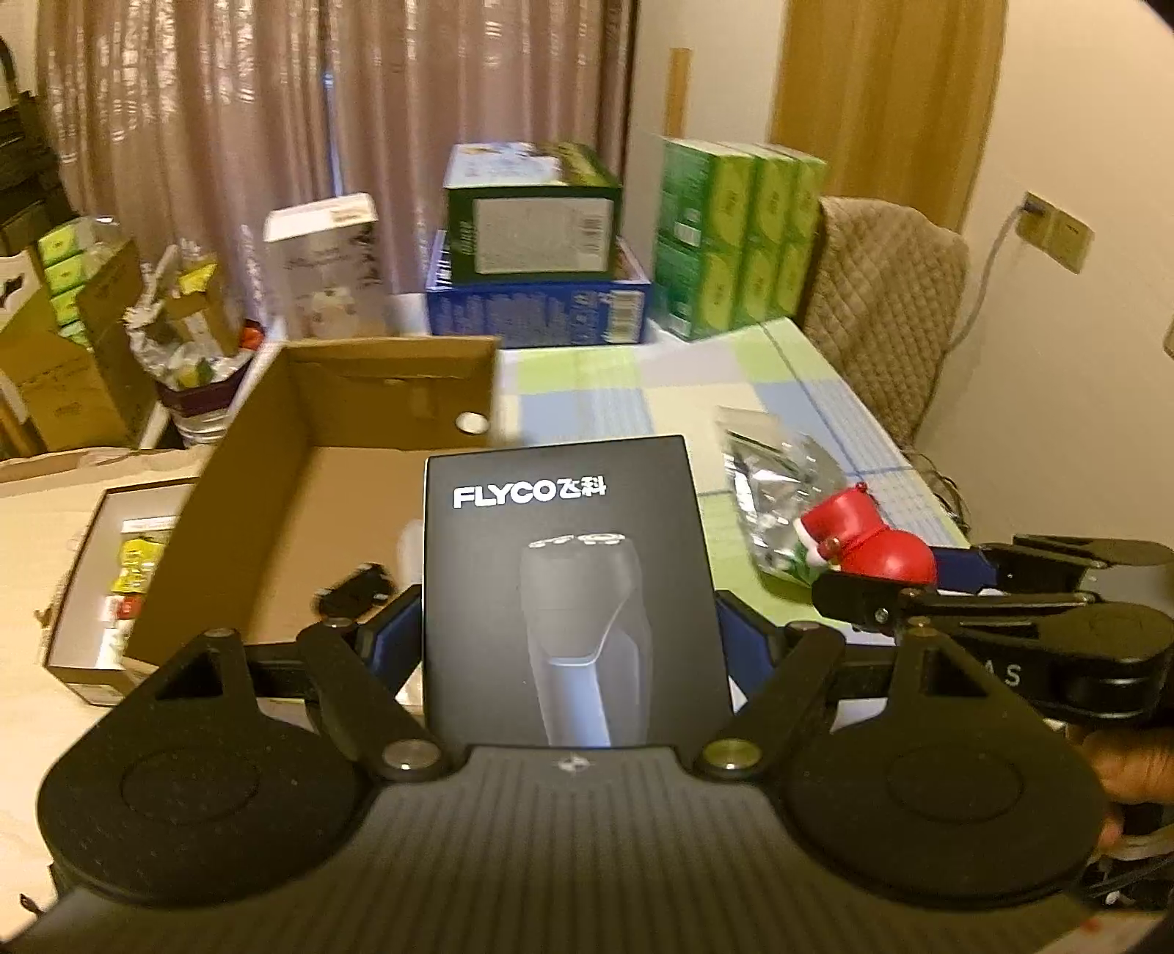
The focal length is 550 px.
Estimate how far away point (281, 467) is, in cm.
45.7
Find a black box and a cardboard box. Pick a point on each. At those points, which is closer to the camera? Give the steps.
Black box: pixel (572, 617), depth ≈ 13.4 cm
Cardboard box: pixel (588, 310), depth ≈ 66.1 cm
Depths: 13.4 < 66.1
Answer: black box
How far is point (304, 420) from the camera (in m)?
0.502
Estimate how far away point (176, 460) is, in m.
0.862
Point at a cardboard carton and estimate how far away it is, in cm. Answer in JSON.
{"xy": [312, 488], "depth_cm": 49.0}
